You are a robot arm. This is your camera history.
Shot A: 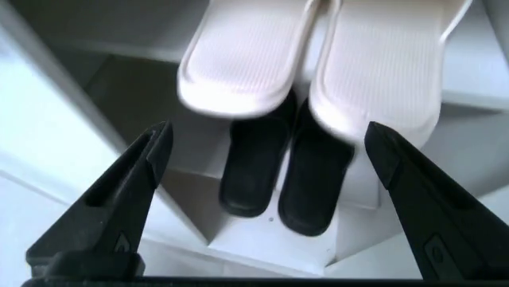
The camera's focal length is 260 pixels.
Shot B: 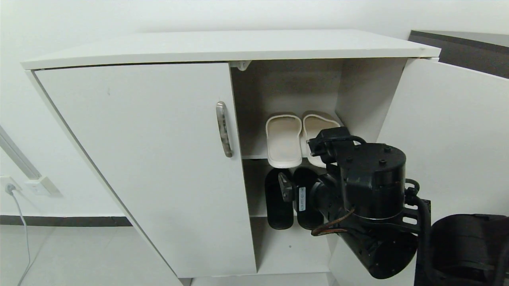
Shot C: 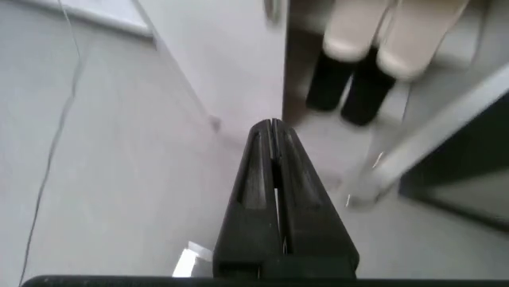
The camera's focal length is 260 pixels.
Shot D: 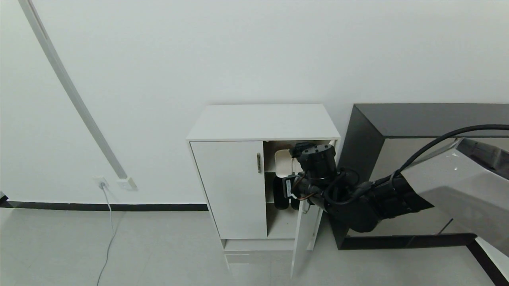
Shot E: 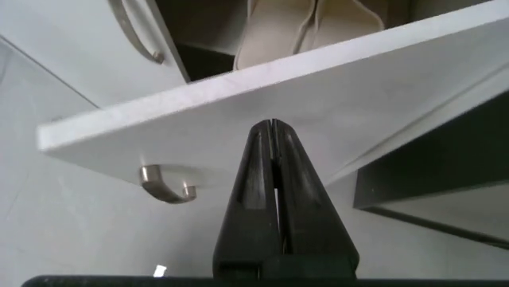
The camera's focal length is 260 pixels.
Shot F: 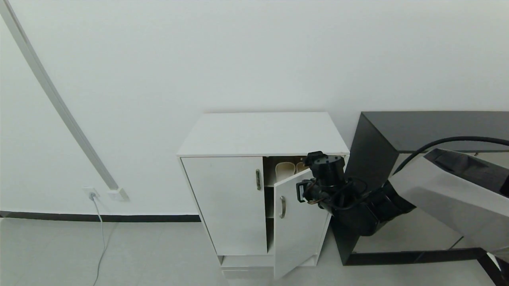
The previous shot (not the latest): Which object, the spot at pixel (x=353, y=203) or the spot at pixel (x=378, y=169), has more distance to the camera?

The spot at pixel (x=353, y=203).

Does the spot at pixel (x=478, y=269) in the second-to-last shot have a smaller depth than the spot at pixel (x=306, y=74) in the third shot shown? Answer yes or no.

No.

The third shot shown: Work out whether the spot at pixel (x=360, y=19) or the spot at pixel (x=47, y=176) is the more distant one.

The spot at pixel (x=47, y=176).

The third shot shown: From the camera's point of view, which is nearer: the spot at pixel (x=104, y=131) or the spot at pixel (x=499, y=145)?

The spot at pixel (x=499, y=145).

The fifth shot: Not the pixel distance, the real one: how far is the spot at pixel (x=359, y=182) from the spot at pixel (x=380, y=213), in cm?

12.7 centimeters.

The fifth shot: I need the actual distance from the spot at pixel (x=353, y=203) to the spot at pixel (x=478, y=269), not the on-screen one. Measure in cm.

45.1 centimeters.

